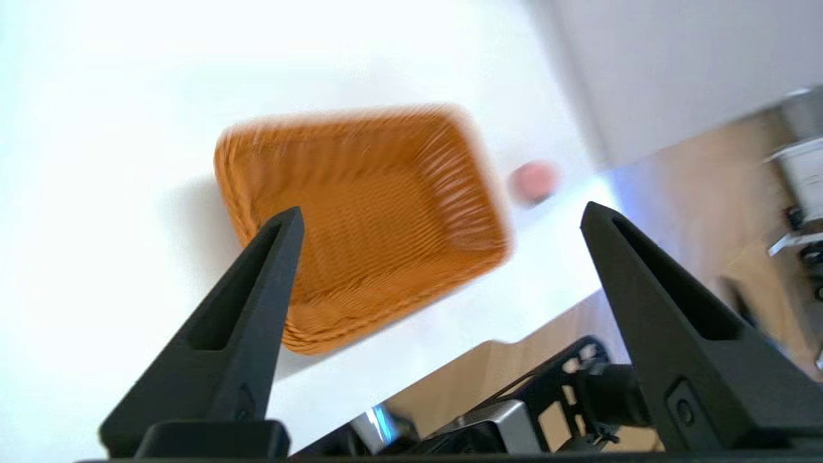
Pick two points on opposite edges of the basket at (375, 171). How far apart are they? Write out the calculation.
Physical size ≈ 20.0 cm
Edge pixels: (324, 119), (406, 314)
Size in the image = sqrt((406 - 324)^2 + (314 - 119)^2) = 212 px
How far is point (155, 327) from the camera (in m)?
0.35
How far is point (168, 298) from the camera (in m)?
0.36
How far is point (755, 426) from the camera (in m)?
0.06
